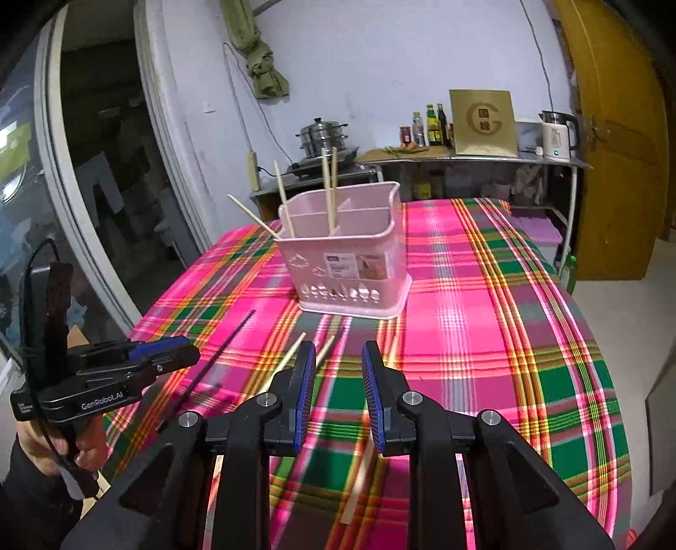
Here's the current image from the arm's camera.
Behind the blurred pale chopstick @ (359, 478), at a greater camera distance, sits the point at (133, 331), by 26.3cm.
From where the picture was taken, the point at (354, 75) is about 121.1cm away.
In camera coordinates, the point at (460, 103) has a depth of 81.7cm.
